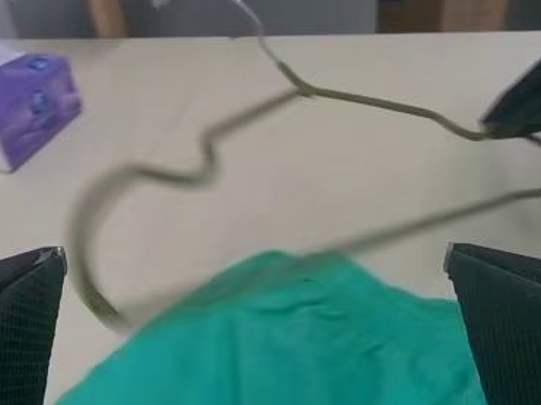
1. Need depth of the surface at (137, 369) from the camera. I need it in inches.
11.1
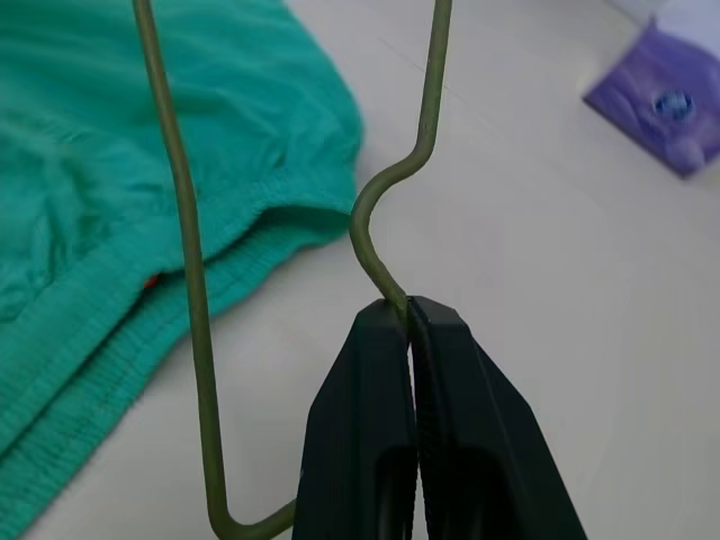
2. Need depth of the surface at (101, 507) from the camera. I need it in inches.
5.3
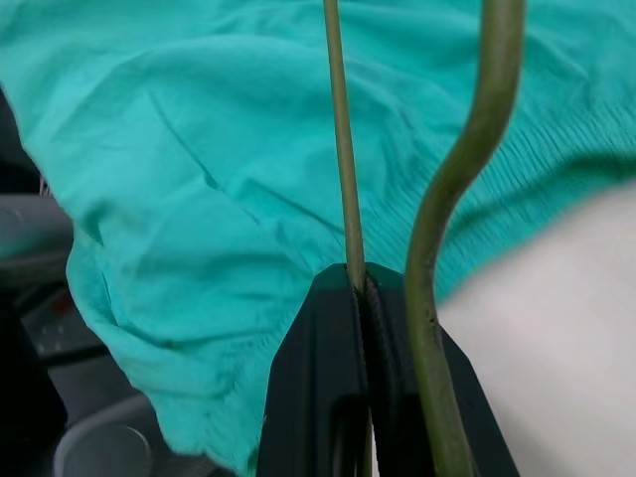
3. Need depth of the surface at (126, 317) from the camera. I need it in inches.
7.0
